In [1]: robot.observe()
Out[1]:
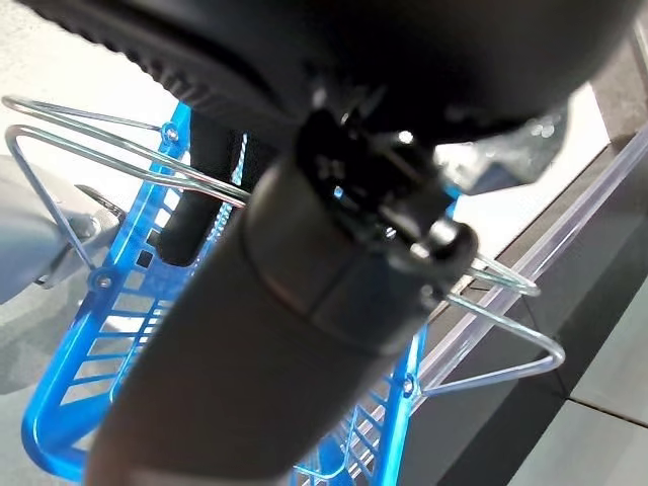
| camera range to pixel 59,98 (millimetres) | 465 |
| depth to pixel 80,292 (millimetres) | 444 |
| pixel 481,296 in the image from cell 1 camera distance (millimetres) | 654 |
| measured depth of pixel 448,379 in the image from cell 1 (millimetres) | 566 |
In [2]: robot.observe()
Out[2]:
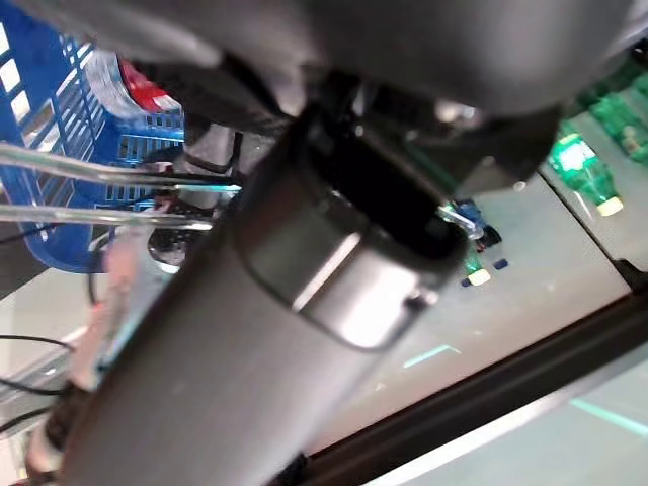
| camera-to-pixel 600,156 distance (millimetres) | 710 |
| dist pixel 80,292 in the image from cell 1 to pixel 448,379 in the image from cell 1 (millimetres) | 629 |
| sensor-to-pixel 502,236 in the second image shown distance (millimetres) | 727 |
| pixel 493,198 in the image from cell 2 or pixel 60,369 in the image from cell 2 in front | pixel 60,369 in the image from cell 2 |
